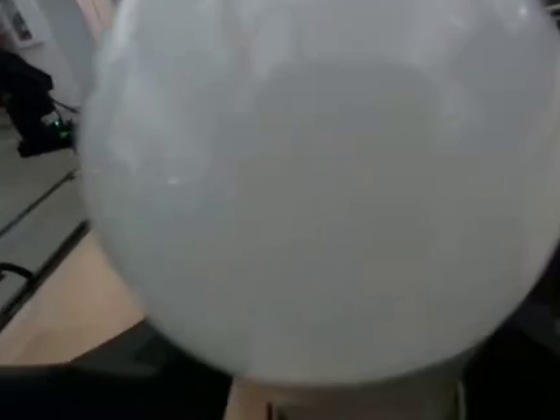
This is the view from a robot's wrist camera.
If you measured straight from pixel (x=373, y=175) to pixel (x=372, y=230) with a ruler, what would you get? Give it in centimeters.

0.6 cm

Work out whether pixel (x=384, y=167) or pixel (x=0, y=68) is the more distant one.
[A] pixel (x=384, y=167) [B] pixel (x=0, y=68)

B

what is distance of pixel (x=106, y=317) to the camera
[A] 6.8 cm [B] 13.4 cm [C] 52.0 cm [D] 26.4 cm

D

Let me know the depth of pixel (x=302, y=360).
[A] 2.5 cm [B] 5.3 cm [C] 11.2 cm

B

